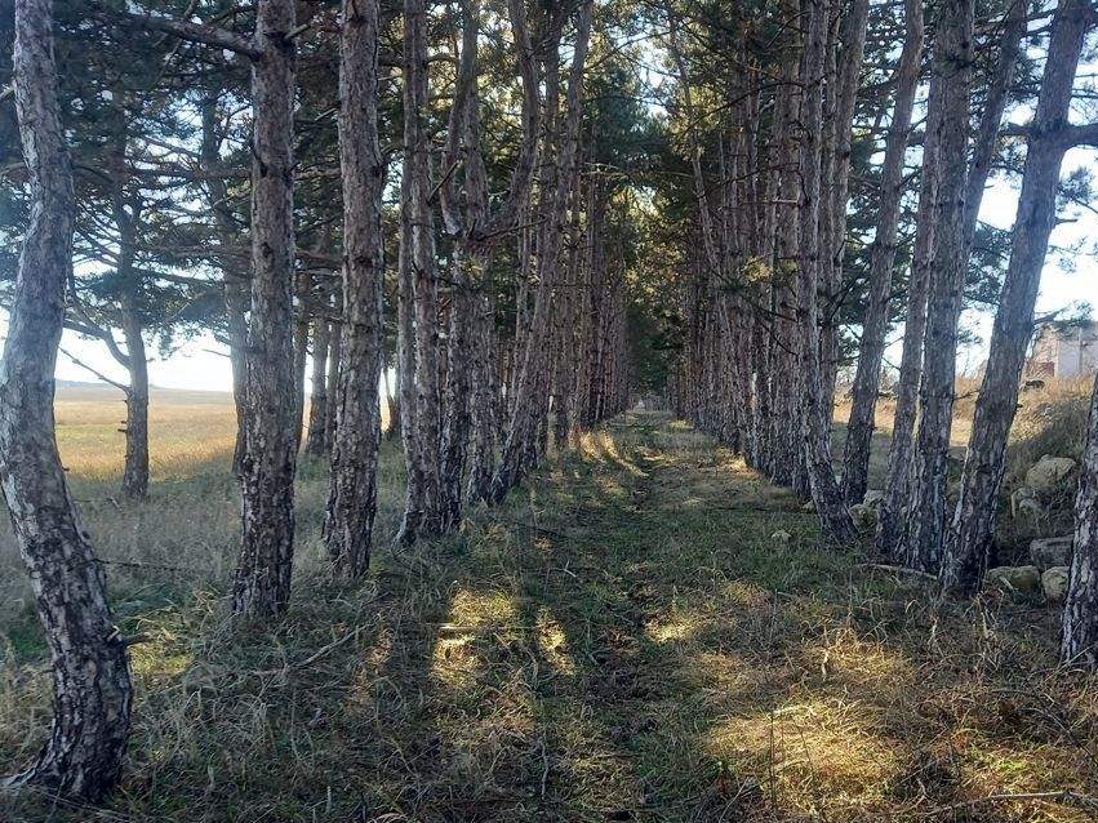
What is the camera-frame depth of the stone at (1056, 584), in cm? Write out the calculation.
Edge pixels: (1057, 565), (1057, 602)
Actual size across the line of sight ≈ 34.0 cm
Apparent size = 602 - 565 = 37 px
Focal length ≈ 750 px
Depth = focal length · actual size / apparent size = 750 · 34.0 / 37 = 689.2 cm
